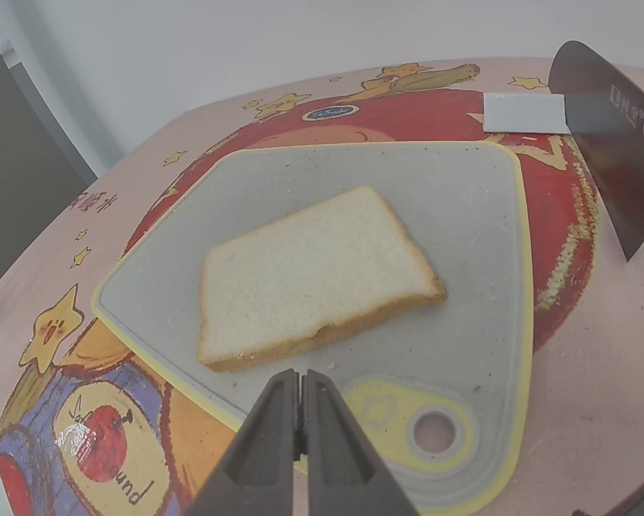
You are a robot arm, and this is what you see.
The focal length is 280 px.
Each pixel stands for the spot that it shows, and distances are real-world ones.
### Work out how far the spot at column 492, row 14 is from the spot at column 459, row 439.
404 millimetres

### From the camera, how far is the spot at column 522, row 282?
95 millimetres

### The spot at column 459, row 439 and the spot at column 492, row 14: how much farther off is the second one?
158 millimetres

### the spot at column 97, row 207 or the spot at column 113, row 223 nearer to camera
the spot at column 113, row 223

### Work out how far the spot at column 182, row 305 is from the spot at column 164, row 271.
38 millimetres

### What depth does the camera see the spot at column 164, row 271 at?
160 millimetres

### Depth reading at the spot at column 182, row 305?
137 millimetres

